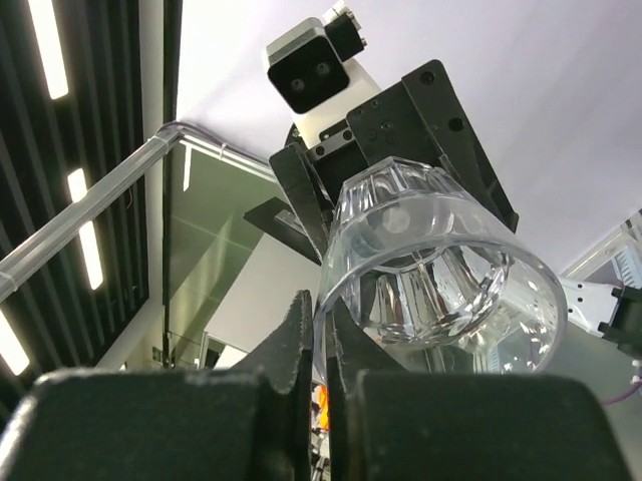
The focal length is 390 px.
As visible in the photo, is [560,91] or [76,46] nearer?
[560,91]

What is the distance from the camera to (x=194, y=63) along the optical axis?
76.9 centimetres

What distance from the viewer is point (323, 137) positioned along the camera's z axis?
0.797ft

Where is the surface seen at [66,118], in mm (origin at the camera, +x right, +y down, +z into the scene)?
(-1385, -677, 2084)

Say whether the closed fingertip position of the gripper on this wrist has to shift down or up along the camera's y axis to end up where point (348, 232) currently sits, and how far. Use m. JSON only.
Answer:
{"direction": "up", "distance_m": 0.023}

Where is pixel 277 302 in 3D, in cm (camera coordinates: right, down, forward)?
(-31.8, 38.4, 263.5)

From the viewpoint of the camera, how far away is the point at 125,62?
2.296 m

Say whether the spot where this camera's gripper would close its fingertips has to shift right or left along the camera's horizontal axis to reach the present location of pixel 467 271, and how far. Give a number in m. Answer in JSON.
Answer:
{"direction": "right", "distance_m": 0.060}

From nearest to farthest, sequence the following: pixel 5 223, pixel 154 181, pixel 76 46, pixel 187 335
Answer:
1. pixel 76 46
2. pixel 5 223
3. pixel 154 181
4. pixel 187 335

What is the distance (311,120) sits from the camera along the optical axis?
25.5 cm

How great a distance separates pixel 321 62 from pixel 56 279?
3165 mm

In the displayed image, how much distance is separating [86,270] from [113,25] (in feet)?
5.778

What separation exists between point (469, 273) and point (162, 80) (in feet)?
9.133

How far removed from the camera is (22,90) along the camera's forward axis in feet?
5.788

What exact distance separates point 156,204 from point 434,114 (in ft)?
11.265

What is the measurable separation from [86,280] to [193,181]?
113.2 centimetres

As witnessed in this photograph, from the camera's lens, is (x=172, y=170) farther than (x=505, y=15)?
Yes

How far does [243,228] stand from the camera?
3.409 m

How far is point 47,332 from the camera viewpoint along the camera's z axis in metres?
2.928

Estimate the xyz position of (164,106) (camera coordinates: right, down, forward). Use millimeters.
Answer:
(-1082, -929, 2623)

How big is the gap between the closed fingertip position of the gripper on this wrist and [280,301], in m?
2.544

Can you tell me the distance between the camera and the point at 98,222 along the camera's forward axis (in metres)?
2.842

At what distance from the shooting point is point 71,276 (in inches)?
112.32

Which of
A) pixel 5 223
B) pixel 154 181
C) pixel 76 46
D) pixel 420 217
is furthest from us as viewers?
pixel 154 181

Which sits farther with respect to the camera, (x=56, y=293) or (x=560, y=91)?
(x=56, y=293)

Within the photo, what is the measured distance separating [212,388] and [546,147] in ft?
2.603

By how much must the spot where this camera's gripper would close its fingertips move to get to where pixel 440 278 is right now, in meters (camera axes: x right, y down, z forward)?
(0.050, -0.006, 0.014)
